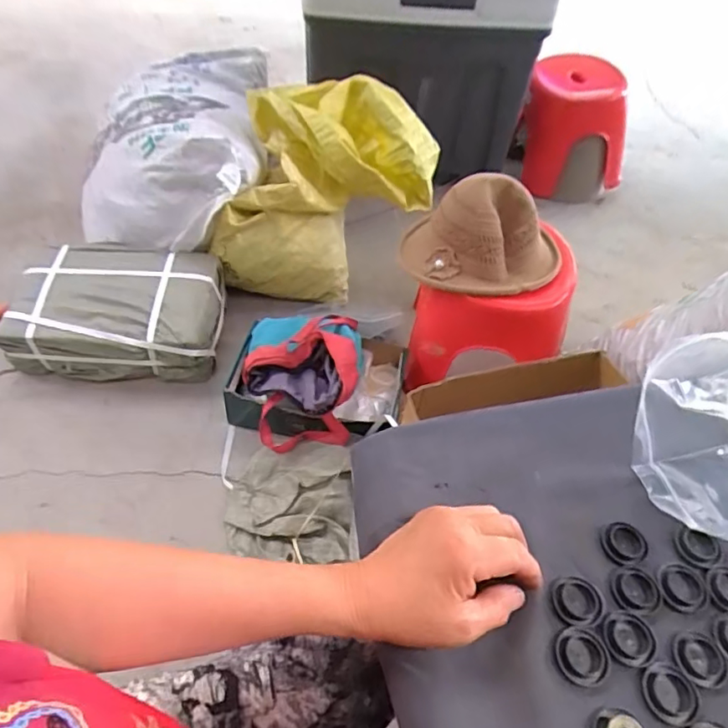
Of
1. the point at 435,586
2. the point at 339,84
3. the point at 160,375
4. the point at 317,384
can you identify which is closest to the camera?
the point at 435,586

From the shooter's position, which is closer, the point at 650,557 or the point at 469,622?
the point at 469,622

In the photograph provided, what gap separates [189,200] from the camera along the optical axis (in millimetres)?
1074

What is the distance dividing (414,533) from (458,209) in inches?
27.91

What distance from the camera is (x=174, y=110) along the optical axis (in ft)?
3.99

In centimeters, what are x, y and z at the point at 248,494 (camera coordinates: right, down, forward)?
(-19.6, 22.0, 94.4)

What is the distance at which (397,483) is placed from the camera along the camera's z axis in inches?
17.29

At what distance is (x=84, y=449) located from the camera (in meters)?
1.00

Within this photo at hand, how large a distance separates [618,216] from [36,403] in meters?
1.55

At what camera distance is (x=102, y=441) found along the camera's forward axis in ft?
3.33

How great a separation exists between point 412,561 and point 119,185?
3.454 ft

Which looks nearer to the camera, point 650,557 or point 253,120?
point 650,557

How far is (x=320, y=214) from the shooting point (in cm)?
122.5

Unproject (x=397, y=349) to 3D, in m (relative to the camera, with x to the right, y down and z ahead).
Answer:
(0.066, -0.028, 1.084)

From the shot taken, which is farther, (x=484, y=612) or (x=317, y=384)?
(x=317, y=384)

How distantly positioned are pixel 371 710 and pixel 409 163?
1.04 metres

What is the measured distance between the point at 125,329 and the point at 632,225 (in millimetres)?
1376

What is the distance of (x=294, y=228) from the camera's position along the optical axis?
1201mm

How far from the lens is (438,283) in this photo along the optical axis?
0.97 m

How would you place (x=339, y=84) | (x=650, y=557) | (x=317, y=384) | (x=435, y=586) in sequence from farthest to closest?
(x=339, y=84), (x=317, y=384), (x=650, y=557), (x=435, y=586)

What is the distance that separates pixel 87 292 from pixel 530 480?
36.05 inches

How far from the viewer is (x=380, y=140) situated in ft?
3.96

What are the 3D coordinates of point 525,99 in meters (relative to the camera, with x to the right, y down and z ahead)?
(0.458, -0.751, 1.585)
